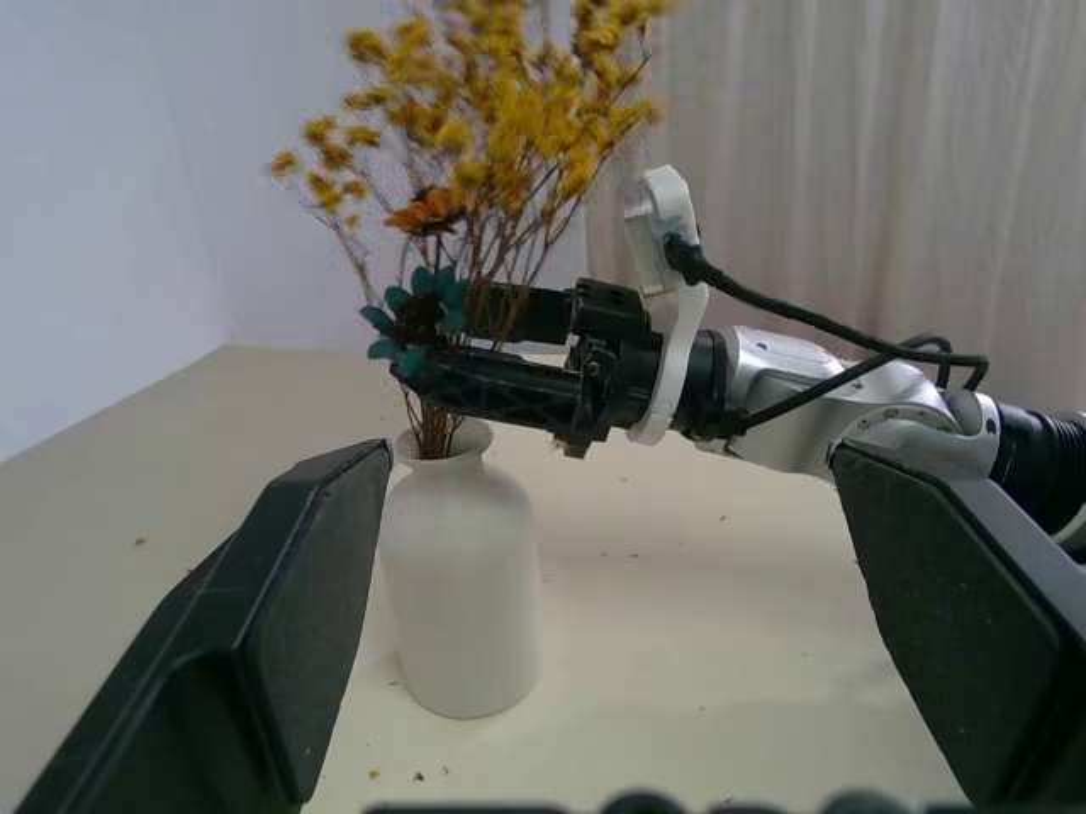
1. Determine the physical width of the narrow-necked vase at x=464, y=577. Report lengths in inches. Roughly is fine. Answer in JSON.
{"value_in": 3}
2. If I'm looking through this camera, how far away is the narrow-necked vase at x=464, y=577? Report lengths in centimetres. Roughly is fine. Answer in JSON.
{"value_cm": 29}
